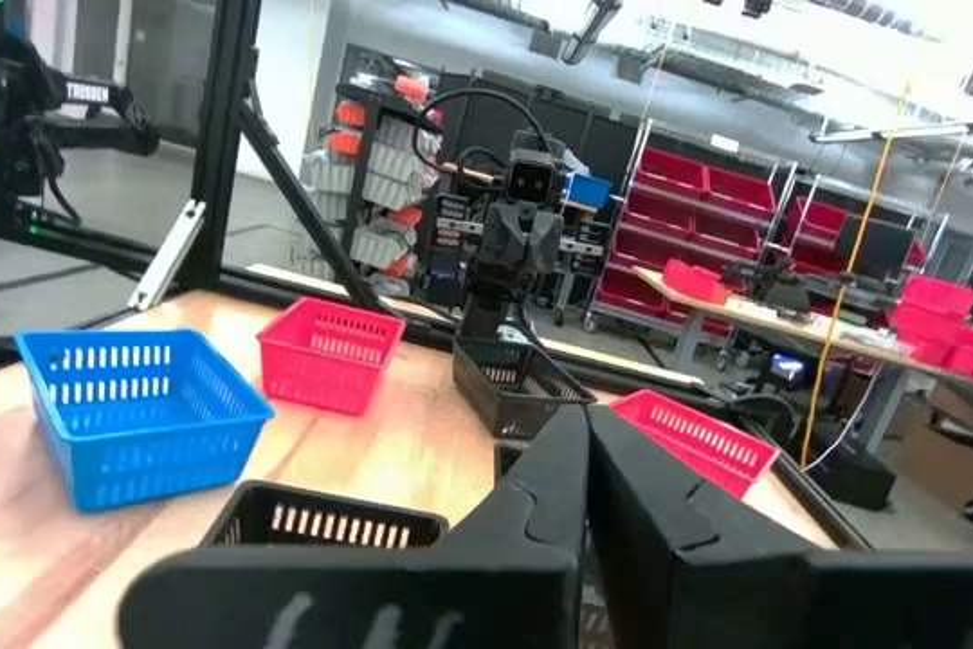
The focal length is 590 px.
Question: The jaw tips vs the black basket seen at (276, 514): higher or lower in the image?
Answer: Higher.

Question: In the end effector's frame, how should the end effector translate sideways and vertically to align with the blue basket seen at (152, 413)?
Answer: 288 mm to the left, then 154 mm down.

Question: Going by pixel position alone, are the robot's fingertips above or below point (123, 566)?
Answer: Above.

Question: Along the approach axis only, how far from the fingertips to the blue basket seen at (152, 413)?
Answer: 283 mm.

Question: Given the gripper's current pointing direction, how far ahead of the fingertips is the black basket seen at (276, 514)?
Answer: 157 mm.

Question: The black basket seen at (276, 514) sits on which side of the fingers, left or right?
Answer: Left.

